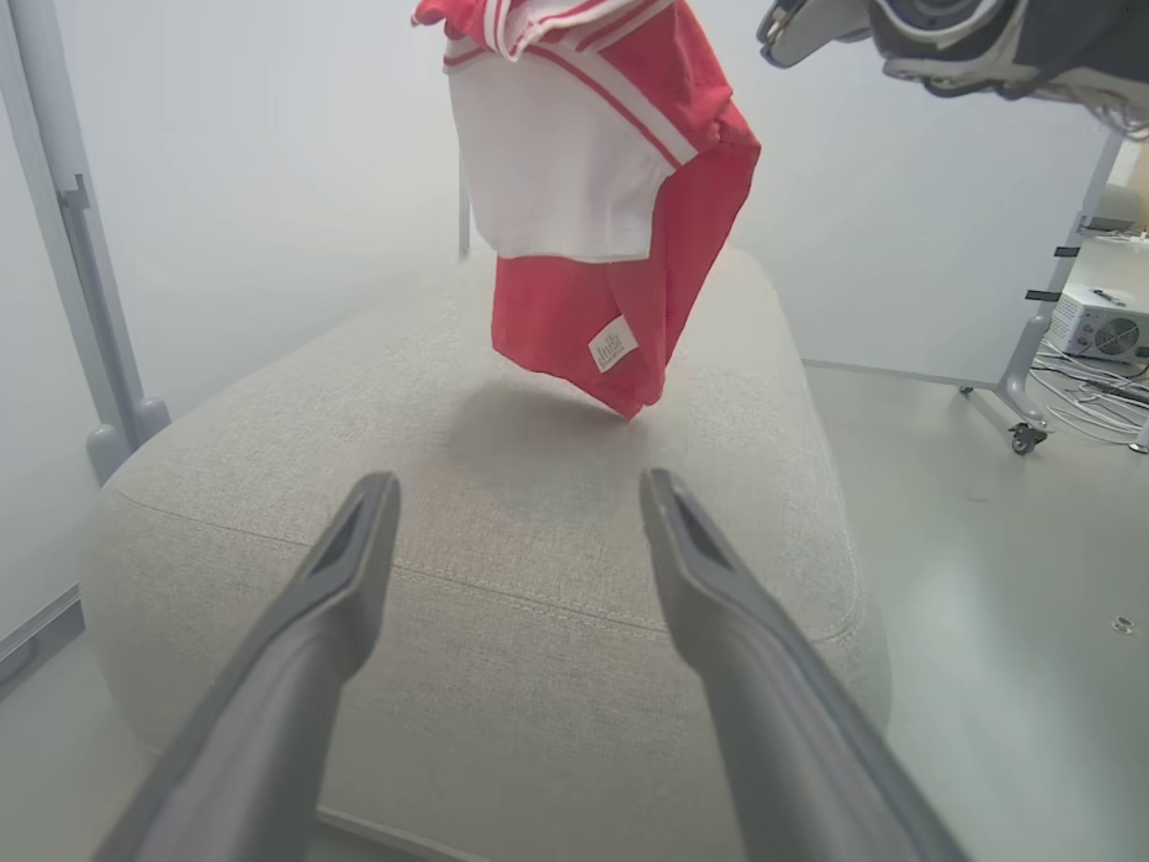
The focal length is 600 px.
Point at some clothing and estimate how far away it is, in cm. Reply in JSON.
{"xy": [591, 196], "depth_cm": 31.0}
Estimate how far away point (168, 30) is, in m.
0.670
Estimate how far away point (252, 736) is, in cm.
6.1
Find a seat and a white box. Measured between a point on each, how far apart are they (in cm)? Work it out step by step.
Seat: pixel (480, 565), depth ≈ 35.3 cm
White box: pixel (1105, 327), depth ≈ 180.2 cm
Difference in the image plane ≈ 186.3 cm
Depth difference = 180.2 - 35.3 = 144.9 cm
Total distance = sqrt(difference in the image plane^2 + depth difference^2) = sqrt(186.3^2 + 144.9^2) = 236.0 cm
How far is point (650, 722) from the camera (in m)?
0.326
